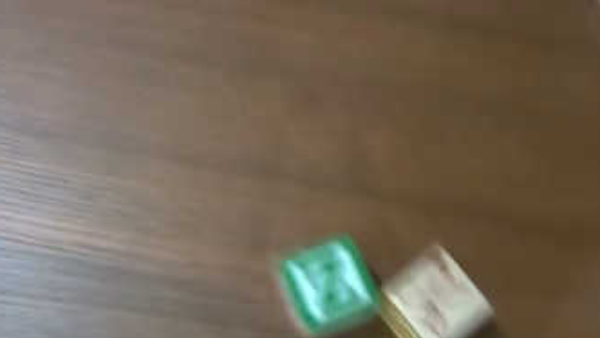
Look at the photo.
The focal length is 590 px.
Depth reading at the spot at (x=49, y=208)? I need it in m.
Answer:
Approximately 0.257 m
how far the spot at (x=174, y=150) from the spot at (x=412, y=46)
I need it in m.
Answer:
Approximately 0.130 m
I'm checking: the spot at (x=174, y=150) further than 0.14 m from the camera?
Answer:
Yep
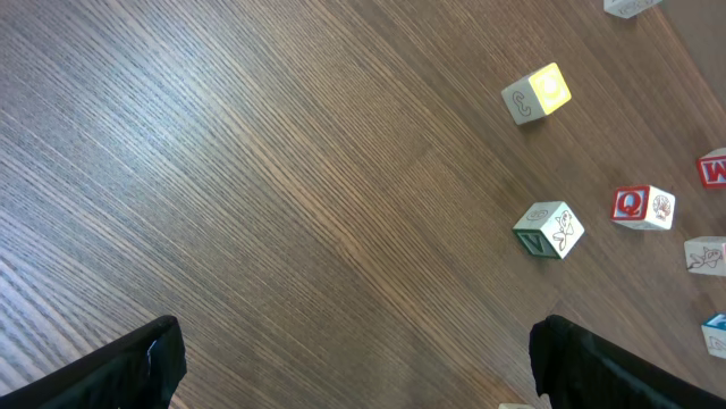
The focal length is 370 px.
Depth reading at the spot at (x=227, y=391)? I need it in m.
Answer:
Approximately 0.214 m
how far the spot at (x=455, y=151) from the spot at (x=314, y=25)
I need it in m.
Answer:
Approximately 0.131 m
I'm checking: the spot at (x=455, y=151) further than 0.1 m from the camera?
Answer:
Yep
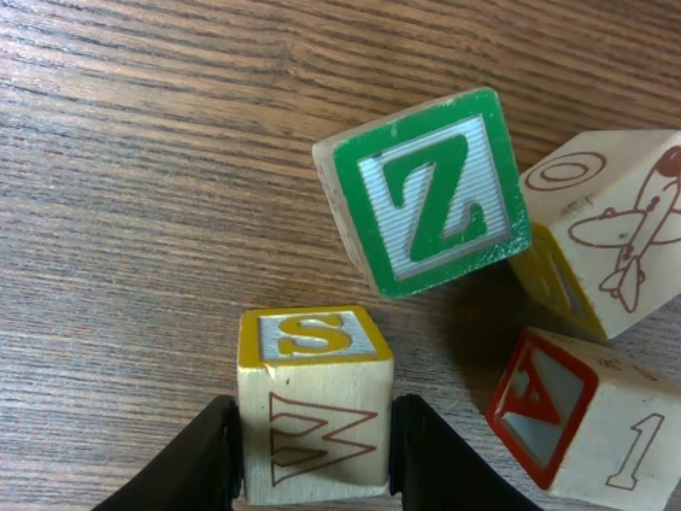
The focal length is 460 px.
Depth reading at the spot at (x=351, y=188)? I need it in m.
Answer:
Approximately 0.078 m
how far the spot at (x=376, y=239) from the spot at (x=512, y=260)
I need it in m.
Answer:
Approximately 0.050 m
I'm checking: the spot at (x=271, y=486) further than 0.2 m from the camera?
Answer:
Nope
